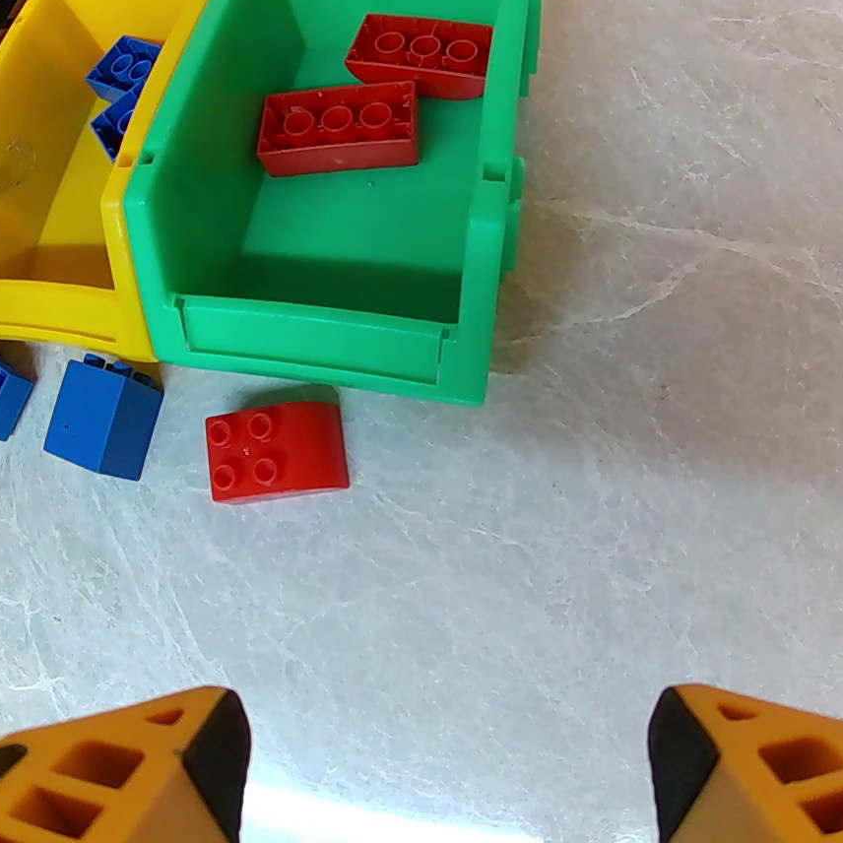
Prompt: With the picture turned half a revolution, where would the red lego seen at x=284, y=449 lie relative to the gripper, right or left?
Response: right

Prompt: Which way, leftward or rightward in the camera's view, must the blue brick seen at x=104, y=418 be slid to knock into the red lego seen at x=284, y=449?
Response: rightward

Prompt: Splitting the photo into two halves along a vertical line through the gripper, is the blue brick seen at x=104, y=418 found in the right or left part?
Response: left

